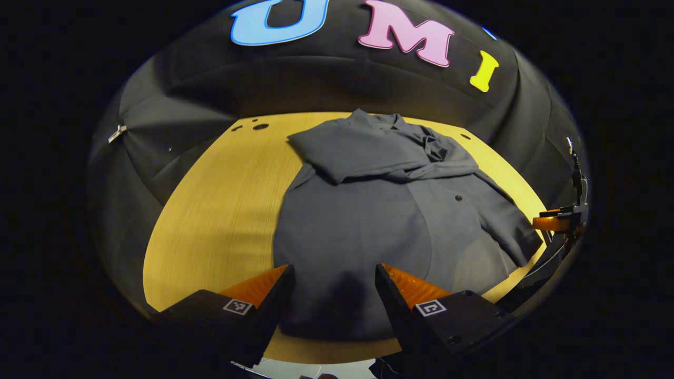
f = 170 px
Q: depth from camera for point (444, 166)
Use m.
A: It's about 0.285 metres away.
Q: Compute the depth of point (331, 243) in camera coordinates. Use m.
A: 0.193 metres or so.
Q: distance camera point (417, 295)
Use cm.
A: 8.1 centimetres from the camera.
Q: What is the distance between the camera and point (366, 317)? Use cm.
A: The depth is 12.6 centimetres.
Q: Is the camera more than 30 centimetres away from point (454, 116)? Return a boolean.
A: True
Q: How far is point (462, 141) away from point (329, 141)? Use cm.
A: Around 57.2 centimetres.
